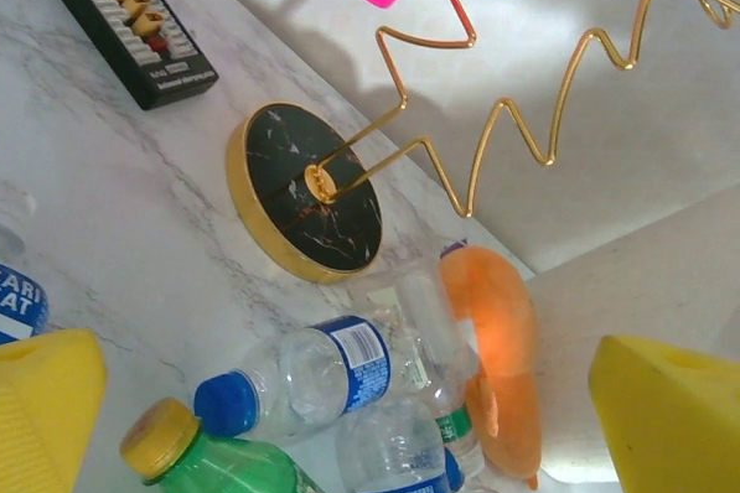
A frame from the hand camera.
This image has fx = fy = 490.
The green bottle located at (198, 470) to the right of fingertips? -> no
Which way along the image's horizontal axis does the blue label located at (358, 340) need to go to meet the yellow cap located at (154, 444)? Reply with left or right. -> left
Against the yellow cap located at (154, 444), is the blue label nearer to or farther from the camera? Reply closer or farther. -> farther
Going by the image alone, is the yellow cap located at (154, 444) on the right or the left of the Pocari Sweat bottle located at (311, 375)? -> left
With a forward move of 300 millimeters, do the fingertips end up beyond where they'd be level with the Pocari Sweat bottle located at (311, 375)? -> yes
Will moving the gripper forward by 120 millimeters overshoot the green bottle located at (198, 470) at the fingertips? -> yes
